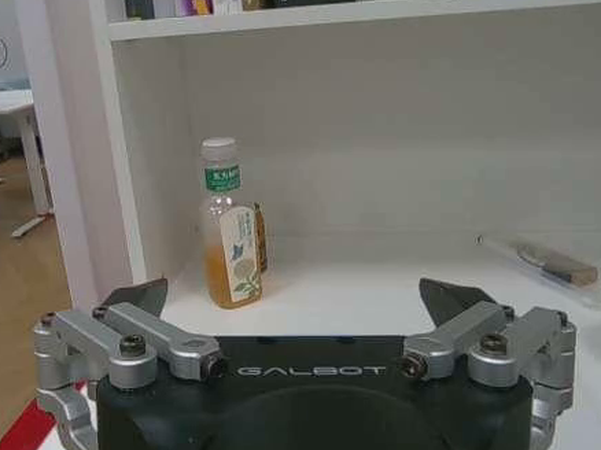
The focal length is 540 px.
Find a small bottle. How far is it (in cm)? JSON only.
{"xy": [227, 218], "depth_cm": 60.8}
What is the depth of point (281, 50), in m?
0.77
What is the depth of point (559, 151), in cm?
74.5
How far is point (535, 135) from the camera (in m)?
0.74
